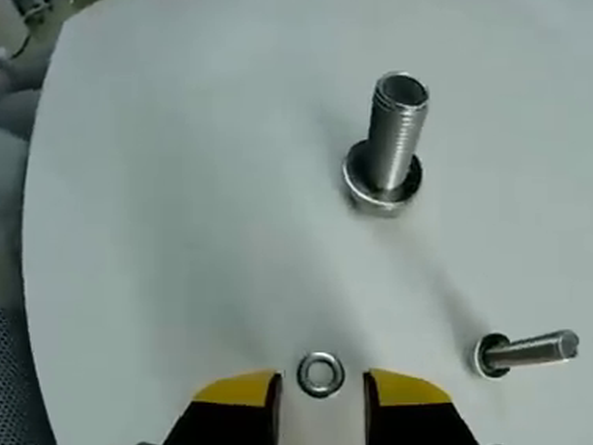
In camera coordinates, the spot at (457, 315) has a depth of 5.2 inches.
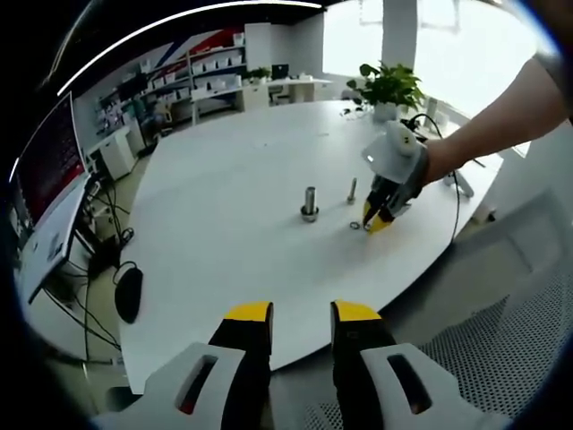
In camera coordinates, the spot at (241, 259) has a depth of 12.2 inches.
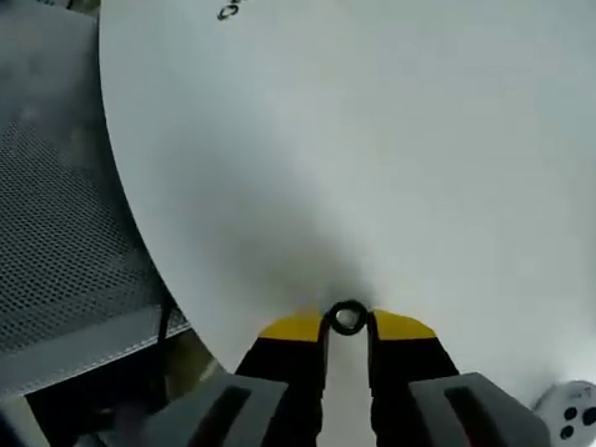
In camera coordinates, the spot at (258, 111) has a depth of 5.8 inches.
